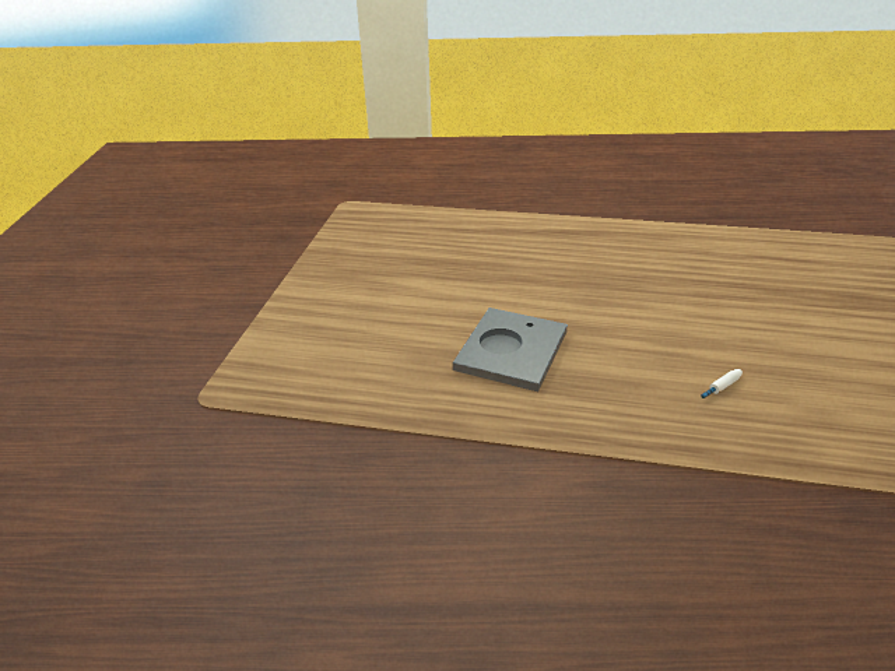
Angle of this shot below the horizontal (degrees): 36°
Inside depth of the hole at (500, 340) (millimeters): 7 mm
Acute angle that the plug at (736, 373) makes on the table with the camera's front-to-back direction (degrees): 54°
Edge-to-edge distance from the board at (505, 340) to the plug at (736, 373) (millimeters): 112 mm
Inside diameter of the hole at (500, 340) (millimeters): 35 mm
